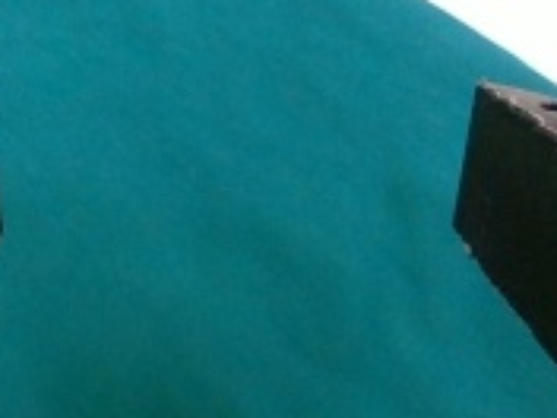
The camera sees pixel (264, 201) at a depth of 17 centimeters.
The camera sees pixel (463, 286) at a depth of 16 centimeters.
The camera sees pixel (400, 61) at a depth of 19 centimeters.
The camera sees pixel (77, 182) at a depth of 17 centimeters.
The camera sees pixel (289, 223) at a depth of 17 centimeters.
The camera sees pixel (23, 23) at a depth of 19 centimeters.
